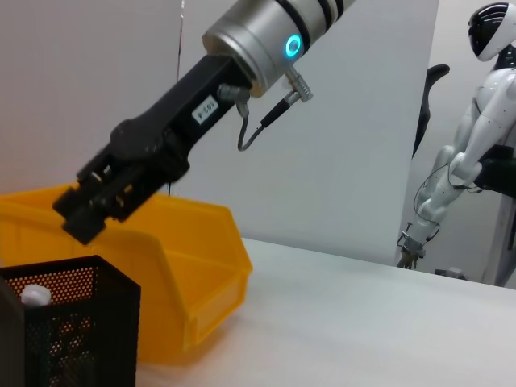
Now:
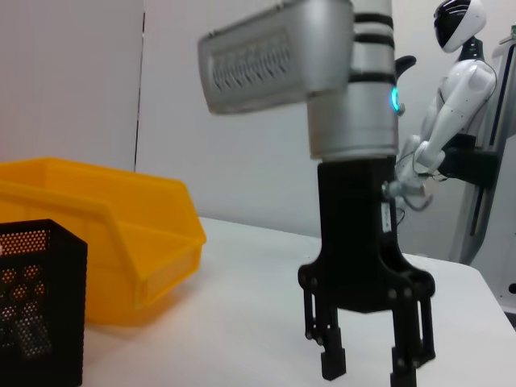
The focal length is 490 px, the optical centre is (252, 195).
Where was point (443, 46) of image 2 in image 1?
[478, 54]
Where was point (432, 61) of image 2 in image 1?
[467, 70]
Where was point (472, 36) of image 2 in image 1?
[509, 44]
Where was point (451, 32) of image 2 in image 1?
[487, 40]
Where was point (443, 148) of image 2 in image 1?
[479, 160]
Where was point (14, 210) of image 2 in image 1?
[58, 242]
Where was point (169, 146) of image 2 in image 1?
[205, 164]
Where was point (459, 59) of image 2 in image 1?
[495, 67]
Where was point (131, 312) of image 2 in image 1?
[180, 351]
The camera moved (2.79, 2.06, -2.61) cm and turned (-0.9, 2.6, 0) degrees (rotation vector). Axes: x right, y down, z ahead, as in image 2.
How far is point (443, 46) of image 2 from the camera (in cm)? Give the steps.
Match in image 1: (478, 54)
Lens distortion: small
Corrected for the turn = (478, 54) rotated by (0.9, -2.6, 0) degrees = (453, 48)
Disparity in x = 453 - 443 = 10 px
Pixels from centre = 453 - 252 = 201 px
Depth = (focal length * move right - pixels from centre * move ahead) / disparity = (490 * 2.79 - 201 * (-2.61)) / 10 = (1367.1 - (-524.61)) / 10 = 1891.71 / 10 = 189.2 cm
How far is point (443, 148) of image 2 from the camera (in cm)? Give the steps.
Match in image 1: (479, 160)
Lens distortion: small
Corrected for the turn = (479, 160) rotated by (0.9, -2.6, 0) degrees = (453, 153)
Disparity in x = 453 - 443 = 10 px
Pixels from centre = 453 - 252 = 201 px
Depth = (focal length * move right - pixels from centre * move ahead) / disparity = (490 * 2.79 - 201 * (-2.61)) / 10 = (1367.1 - (-524.61)) / 10 = 1891.71 / 10 = 189.2 cm
